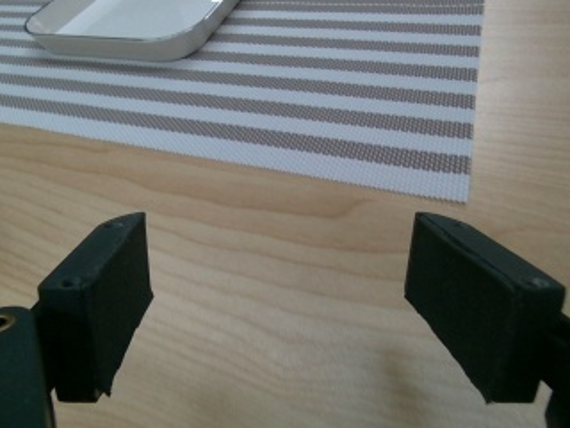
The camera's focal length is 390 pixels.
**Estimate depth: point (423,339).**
12.7 centimetres

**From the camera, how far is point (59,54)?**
27.0 centimetres

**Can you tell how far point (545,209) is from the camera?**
15.3 centimetres

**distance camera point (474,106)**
19.2 centimetres

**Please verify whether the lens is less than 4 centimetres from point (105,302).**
No

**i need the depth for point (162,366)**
12.7 centimetres

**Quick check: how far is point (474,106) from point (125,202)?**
17.1 centimetres

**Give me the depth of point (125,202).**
17.5 centimetres

